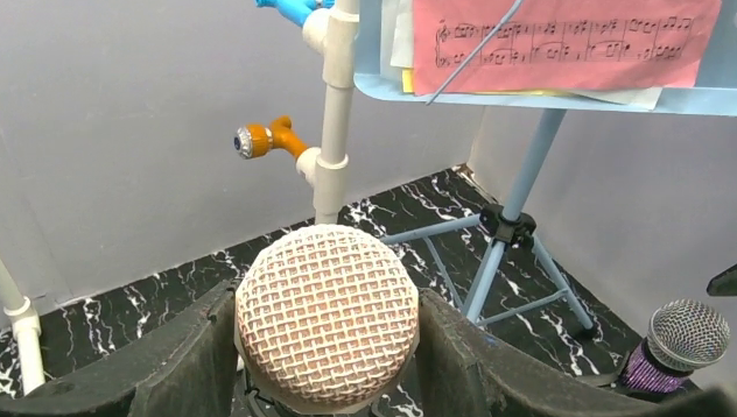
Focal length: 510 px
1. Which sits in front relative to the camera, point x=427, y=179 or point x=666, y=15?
point x=666, y=15
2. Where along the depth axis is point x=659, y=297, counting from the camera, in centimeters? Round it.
80
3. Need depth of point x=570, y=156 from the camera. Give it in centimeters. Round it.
87
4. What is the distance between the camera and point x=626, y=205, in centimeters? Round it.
80
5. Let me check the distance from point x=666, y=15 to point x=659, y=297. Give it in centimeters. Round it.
56
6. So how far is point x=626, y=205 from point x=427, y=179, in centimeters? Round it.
37
